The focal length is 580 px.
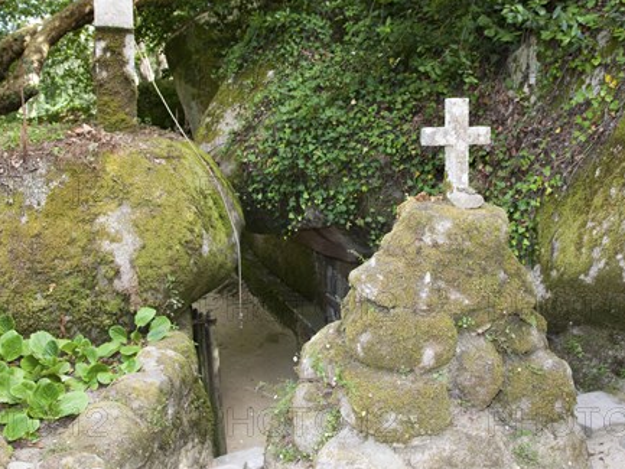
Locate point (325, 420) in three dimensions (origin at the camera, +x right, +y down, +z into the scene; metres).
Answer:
(0.07, 0.94, 2.93)

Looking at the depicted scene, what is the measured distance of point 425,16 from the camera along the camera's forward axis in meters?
5.57

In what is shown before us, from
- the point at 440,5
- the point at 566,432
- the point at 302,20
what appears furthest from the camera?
the point at 302,20

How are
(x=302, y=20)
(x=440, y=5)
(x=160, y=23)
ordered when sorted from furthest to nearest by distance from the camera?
(x=160, y=23), (x=302, y=20), (x=440, y=5)

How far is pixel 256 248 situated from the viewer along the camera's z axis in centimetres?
1101

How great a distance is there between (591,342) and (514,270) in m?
1.53

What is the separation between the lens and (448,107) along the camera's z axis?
348cm

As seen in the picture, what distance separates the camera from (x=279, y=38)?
697 centimetres

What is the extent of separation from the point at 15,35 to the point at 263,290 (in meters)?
5.47

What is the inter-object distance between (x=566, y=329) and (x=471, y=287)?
5.66ft

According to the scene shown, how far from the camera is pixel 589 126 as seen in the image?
4236 mm

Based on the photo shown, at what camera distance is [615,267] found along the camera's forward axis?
11.6 feet

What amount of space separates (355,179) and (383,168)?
30 cm

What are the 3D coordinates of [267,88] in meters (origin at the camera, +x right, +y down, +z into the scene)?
(-0.50, -1.63, 6.48)

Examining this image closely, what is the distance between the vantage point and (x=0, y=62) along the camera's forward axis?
273 inches

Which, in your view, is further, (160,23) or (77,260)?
(160,23)

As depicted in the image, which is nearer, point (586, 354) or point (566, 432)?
point (566, 432)

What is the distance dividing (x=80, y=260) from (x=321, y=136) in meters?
2.65

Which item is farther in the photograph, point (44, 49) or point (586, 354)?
point (44, 49)

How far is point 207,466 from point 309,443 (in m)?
1.62

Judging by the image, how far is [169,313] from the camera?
450cm

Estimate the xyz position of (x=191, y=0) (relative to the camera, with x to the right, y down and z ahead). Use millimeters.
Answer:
(-1589, -3078, 7666)

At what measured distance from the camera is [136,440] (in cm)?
332
